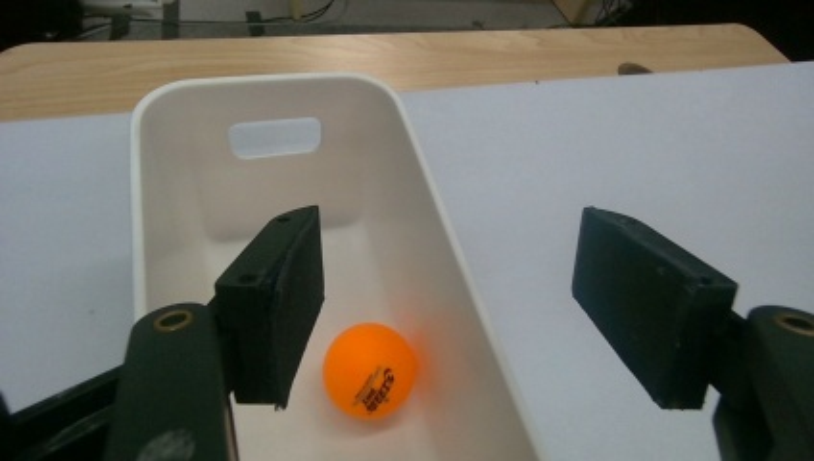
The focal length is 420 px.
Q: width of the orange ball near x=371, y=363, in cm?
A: ~4.0 centimeters.
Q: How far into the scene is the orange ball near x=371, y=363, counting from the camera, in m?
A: ~0.180 meters.
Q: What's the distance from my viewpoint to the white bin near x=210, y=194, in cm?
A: ~20.3 centimeters.
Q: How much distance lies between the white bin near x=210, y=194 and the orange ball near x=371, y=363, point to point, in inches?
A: ~4.4 inches.
